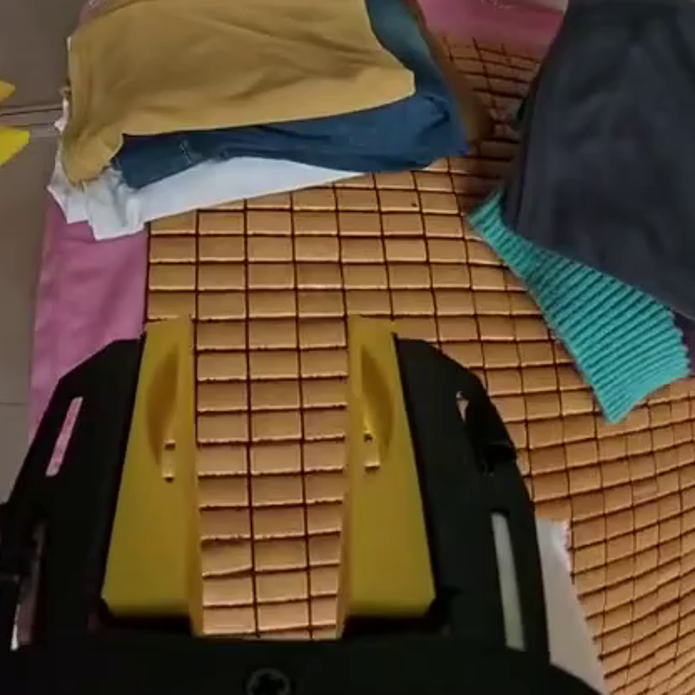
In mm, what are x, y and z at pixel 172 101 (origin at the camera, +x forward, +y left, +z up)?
(278, 115, 169)

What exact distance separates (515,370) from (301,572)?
0.23 metres

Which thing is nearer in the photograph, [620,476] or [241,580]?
[241,580]

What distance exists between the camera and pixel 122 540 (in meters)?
0.06

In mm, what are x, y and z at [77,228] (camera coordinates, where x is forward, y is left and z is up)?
(319, 209, 93)

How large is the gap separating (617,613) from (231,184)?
0.50 m

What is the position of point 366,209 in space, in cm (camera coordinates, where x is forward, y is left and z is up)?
(38.0, -1.8, 11.3)

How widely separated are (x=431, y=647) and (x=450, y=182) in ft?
1.33

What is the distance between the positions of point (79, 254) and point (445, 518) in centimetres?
34.2

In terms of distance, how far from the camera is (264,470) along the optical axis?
0.31 meters

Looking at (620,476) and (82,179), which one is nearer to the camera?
(82,179)

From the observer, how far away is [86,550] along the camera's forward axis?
0.06m

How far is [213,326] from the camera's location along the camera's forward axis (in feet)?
1.07

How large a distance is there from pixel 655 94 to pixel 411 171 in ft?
0.69

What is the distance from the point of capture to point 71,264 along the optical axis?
31.4 centimetres

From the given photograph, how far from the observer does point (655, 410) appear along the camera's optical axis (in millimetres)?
417

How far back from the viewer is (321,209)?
37.0 cm

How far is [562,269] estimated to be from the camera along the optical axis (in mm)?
370

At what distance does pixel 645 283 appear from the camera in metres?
0.31

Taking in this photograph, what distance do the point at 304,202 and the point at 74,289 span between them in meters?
0.20
